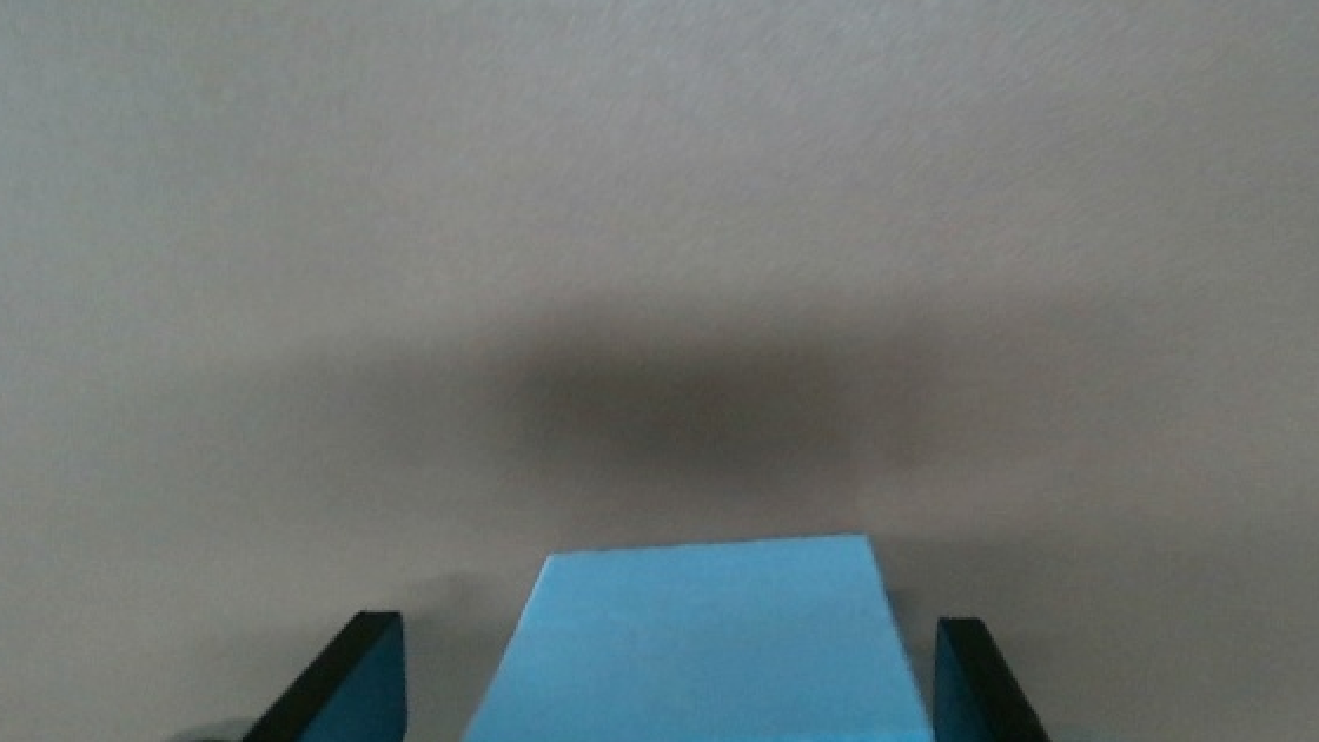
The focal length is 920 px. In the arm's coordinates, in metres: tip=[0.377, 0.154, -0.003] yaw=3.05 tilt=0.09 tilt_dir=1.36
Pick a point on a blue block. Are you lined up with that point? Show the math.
Blue block: pixel (703, 696)
Going straight down, the gripper lands at: (673, 635)
Error right in the picture ≈ 0.007 m
Error up in the picture ≈ 0.014 m (measured parallel to the ground, though from here the point appears below the landing spot)
Picture right, in the arm's axes = (cos(yaw), sin(yaw)) = (cos(3.05), sin(3.05)) = (-0.996, 0.091)
Picture up, in the arm's axes = (-sin(yaw), cos(yaw)) = (-0.091, -0.996)
Move = error right × picture right + error up × picture up = 0.007 × (-0.996, 0.091) + 0.014 × (-0.091, -0.996) = (-0.008, -0.013) m
New position = tip + move = (0.377, 0.154) + (-0.008, -0.013) = (0.369, 0.141) m
Distance to move = √((-0.008)² + (-0.013)²) = 0.015 m
Lined up (within 0.02 m)? 0.015 < 0.02, so yes
